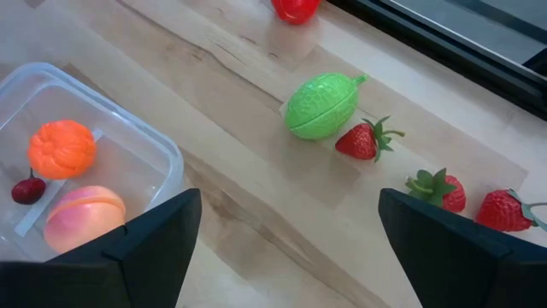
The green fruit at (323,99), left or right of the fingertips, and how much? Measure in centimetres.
3.0 centimetres right
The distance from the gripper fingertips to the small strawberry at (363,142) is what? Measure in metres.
0.136 metres
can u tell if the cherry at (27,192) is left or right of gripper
left
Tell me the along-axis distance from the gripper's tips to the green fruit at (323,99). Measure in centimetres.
13.0 centimetres
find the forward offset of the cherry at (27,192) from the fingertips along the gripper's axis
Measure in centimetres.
11.9 centimetres
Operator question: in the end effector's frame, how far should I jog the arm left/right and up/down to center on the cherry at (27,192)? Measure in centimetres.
22.7 centimetres left, then 6.1 centimetres down
